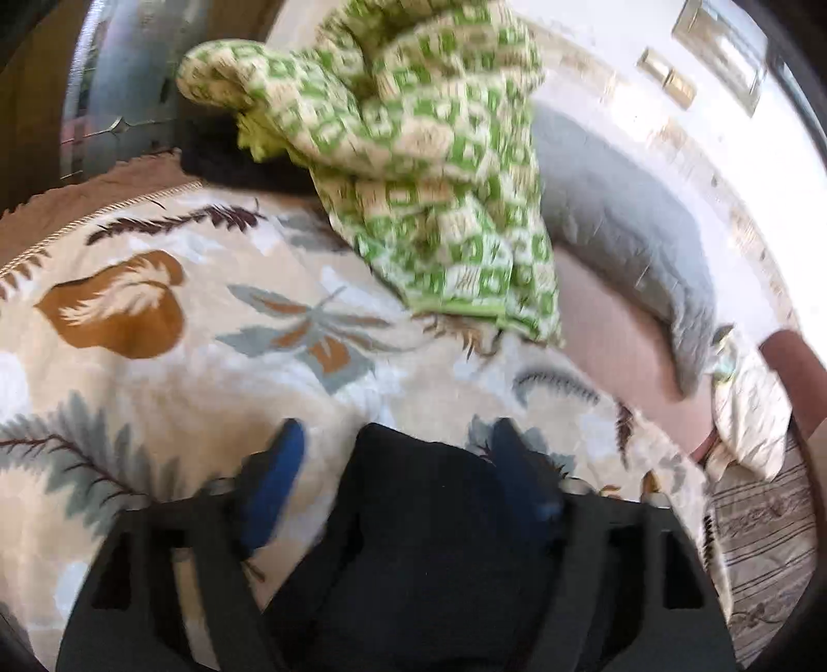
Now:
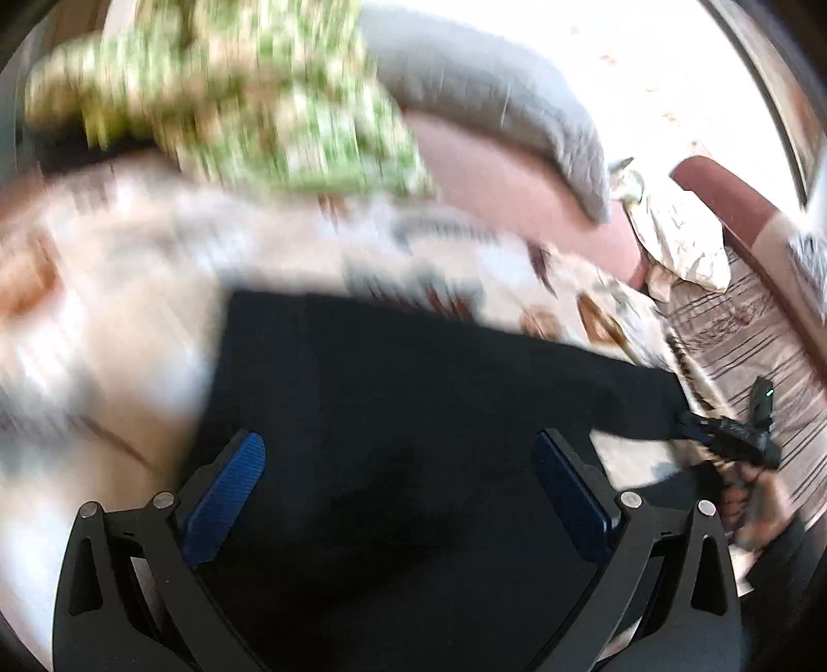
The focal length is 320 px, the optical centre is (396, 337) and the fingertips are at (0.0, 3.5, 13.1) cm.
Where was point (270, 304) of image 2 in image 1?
[400, 445]
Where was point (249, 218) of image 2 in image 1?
[395, 335]
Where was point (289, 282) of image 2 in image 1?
[421, 422]
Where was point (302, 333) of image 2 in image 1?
[422, 481]
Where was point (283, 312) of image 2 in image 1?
[410, 456]
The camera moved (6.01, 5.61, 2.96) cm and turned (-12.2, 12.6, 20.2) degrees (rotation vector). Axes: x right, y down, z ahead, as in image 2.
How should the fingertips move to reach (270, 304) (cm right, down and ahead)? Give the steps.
Same point in image 1: (400, 445)
Lens distortion: too large to triangulate
Depth ~ 19.9 cm
Right of the camera ~ -8.3 cm
Down from the camera ~ -2.2 cm
From the fingertips = (right, down, depth) - fingertips = (-8.3, -2.2, 19.9) - (0.0, 3.5, 13.1) = (-8.3, -5.7, 6.8) cm
Is that point where the fingertips would close? no
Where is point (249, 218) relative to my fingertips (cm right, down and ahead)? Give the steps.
Same point in image 1: (395, 335)
Lens distortion: too large to triangulate
Depth ~ 26.5 cm
Right of the camera ~ -14.0 cm
Down from the camera ~ -11.3 cm
From the fingertips = (right, down, depth) - fingertips = (-14.0, -11.3, 26.5) - (0.0, 3.5, 13.1) = (-14.0, -14.8, 13.4) cm
Is that point where the fingertips would close? no
